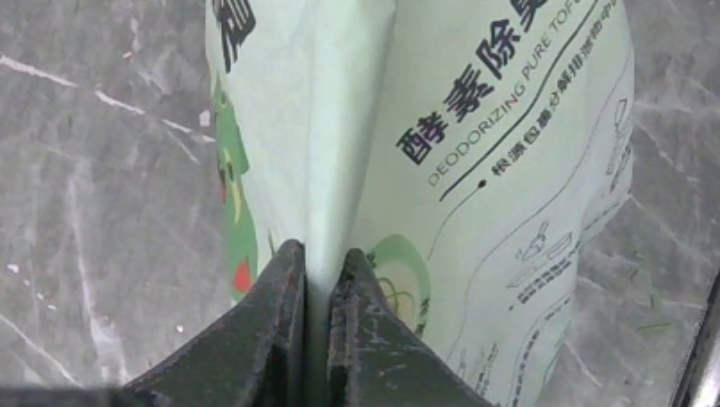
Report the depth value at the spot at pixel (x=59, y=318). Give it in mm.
400
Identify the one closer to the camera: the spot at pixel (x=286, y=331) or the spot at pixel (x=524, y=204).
spot at pixel (x=286, y=331)
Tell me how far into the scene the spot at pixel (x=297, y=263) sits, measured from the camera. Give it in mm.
128
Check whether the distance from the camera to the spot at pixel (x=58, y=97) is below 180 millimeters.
no
